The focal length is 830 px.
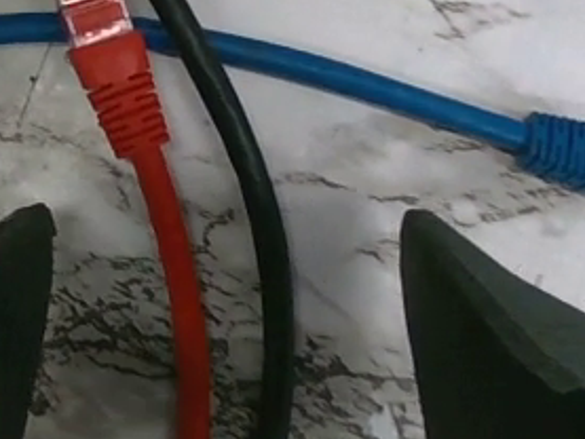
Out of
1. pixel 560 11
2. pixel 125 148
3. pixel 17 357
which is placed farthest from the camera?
pixel 560 11

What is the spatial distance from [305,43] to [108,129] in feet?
0.145

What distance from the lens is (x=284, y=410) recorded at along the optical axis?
0.165 m

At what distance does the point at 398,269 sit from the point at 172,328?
47 millimetres

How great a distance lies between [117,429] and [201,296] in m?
0.030

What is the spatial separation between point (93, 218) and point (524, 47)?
95 mm

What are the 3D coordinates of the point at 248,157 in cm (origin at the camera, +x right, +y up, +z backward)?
(-0.9, 1.2, -15.8)

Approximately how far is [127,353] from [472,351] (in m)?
0.084

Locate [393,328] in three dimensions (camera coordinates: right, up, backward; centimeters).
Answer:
(2.0, -2.2, -17.1)

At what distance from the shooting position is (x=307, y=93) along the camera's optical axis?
0.547 feet

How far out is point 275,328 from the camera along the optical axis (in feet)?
0.538

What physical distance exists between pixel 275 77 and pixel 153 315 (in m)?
0.053

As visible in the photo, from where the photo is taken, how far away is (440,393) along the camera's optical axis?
11.8cm

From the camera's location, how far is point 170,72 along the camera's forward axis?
0.163 meters

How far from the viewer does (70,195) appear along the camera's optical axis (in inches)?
6.35

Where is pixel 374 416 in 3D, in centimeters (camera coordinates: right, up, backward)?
(1.6, -3.9, -17.2)

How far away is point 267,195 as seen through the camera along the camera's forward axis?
0.525ft

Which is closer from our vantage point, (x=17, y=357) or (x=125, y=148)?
(x=17, y=357)

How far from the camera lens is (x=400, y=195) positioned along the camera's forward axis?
0.170 m

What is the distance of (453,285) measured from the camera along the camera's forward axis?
0.110 meters

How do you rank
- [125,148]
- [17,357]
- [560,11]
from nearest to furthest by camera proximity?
[17,357], [125,148], [560,11]

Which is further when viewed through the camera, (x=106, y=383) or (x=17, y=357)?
(x=106, y=383)
